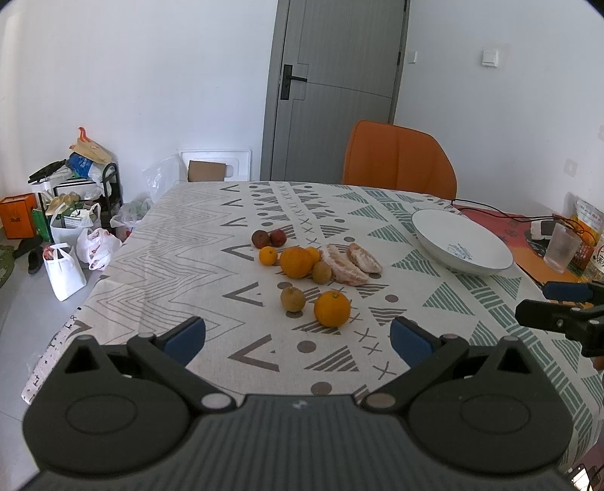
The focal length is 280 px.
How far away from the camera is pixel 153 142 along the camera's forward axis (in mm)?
1540

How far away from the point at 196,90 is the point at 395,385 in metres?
1.838

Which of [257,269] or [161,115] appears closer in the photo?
[257,269]

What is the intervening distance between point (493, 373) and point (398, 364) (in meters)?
0.204

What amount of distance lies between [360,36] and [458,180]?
3.727 ft

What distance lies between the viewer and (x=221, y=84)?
57.04 inches

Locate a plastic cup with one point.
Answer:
[563,248]

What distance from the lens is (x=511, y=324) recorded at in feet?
0.993

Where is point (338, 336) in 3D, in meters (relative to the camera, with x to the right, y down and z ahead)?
(0.038, 0.083, 0.274)

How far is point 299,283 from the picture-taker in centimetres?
34.2

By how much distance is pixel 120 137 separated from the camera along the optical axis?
1.457m

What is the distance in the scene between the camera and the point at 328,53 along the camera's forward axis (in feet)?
4.742

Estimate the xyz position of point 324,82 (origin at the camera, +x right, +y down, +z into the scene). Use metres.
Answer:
(0.153, -1.084, 1.552)

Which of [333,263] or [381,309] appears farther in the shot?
[333,263]

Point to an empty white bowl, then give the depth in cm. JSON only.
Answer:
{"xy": [461, 241], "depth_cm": 48.3}

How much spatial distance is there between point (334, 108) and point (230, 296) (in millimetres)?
1701

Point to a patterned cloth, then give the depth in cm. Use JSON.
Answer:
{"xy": [211, 264], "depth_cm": 34.9}

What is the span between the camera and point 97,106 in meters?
1.298

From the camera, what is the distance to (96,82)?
1.204m

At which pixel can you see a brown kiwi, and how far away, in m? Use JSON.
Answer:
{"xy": [292, 299], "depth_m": 0.293}

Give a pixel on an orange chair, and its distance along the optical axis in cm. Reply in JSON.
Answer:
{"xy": [398, 160], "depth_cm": 94.5}

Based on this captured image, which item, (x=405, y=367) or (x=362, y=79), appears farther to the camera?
(x=362, y=79)
